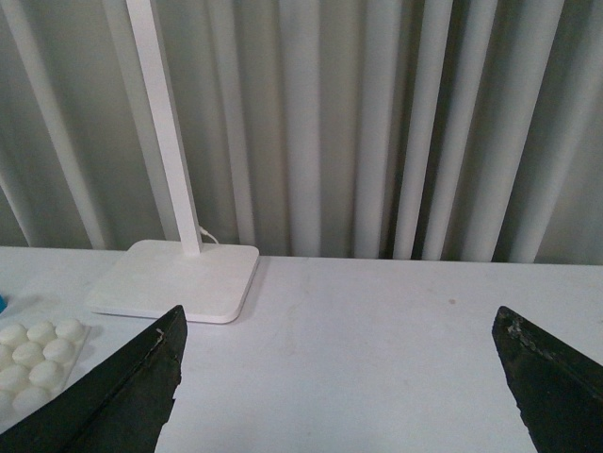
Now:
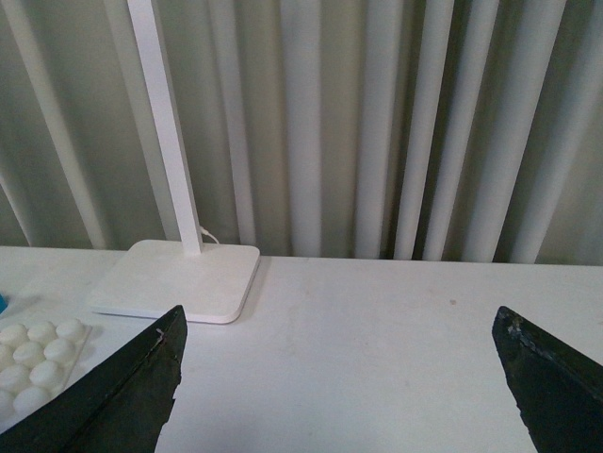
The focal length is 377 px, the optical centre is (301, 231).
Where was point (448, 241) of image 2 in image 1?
[448, 240]
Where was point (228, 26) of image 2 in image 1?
[227, 27]
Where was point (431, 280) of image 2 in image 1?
[431, 280]
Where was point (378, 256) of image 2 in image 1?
[377, 255]
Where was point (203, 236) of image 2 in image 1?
[203, 236]
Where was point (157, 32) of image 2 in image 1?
[156, 32]
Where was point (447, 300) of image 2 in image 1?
[446, 300]
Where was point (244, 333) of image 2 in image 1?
[243, 333]
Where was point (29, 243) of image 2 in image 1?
[29, 244]
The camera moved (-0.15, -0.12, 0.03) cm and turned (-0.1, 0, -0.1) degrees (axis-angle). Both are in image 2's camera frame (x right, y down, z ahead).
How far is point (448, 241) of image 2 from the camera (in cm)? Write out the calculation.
Same point in image 1: (448, 240)
Lens distortion: small
Corrected for the turn = (448, 240) rotated by (0.1, 0, 0.1) degrees = (448, 240)
Disparity in y = 240 - 241 = -1 px, too small to triangulate
Depth by eye ≈ 60.7 cm
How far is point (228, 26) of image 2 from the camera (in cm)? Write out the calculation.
Same point in image 1: (227, 27)
Lens distortion: small
Corrected for the turn = (227, 27) rotated by (0.1, 0, 0.1) degrees = (227, 26)
Disparity in x = 227 - 228 = -1 px, too small to triangulate
Depth by eye ≈ 46.9 cm
